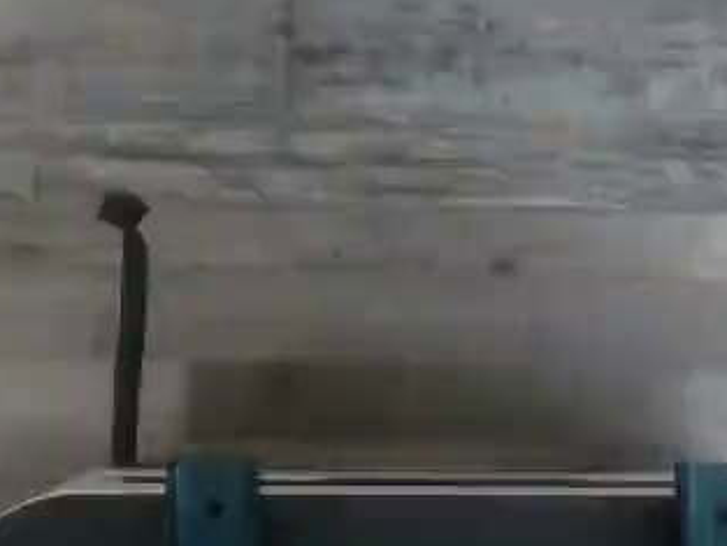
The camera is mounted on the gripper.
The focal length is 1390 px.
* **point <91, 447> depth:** 0.992 m
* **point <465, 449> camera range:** 0.996 m
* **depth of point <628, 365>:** 0.994 m
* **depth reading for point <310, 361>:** 0.991 m
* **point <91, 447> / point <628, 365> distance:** 0.385 m
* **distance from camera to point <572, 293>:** 0.990 m
